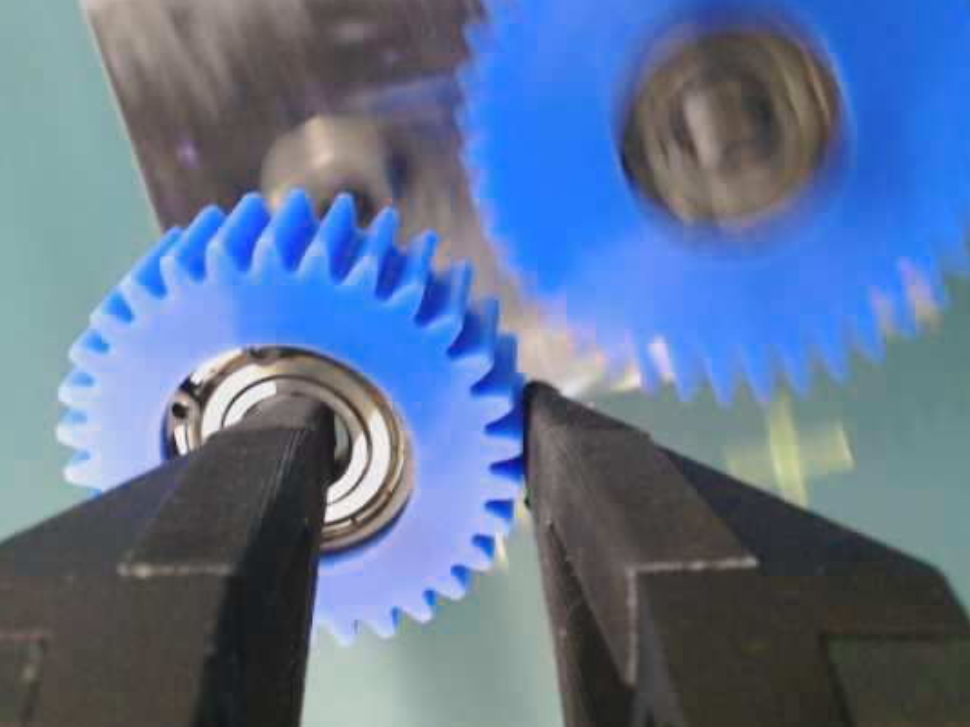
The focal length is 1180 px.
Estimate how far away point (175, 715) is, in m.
0.080
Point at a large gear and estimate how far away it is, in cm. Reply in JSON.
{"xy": [335, 308], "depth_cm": 15.0}
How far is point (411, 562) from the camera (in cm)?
16.5
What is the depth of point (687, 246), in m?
0.190
